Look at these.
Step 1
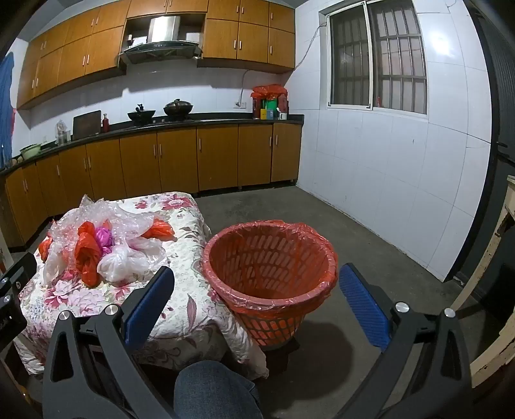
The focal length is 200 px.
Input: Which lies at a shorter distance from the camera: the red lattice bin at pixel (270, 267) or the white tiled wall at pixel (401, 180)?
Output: The red lattice bin
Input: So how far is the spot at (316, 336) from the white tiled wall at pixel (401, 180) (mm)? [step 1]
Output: 1163 mm
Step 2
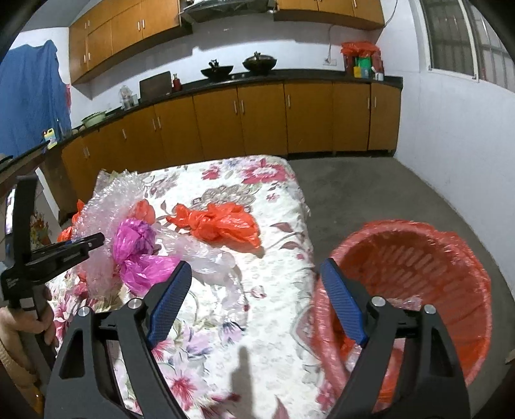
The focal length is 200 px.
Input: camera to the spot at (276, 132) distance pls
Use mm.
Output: 1606 mm
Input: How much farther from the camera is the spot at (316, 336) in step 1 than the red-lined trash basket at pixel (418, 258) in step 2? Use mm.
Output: 432 mm
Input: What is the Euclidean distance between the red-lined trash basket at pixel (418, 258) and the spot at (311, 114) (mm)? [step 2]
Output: 1550 mm
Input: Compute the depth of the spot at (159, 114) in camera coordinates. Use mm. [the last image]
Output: 1467 mm
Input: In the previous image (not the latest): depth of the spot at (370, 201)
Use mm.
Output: 1441 mm
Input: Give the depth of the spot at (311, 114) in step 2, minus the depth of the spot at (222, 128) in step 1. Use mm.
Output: -287 mm
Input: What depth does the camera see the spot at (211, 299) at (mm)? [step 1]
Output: 300 mm
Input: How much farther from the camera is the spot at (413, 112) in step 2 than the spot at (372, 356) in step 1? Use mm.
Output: 653 mm
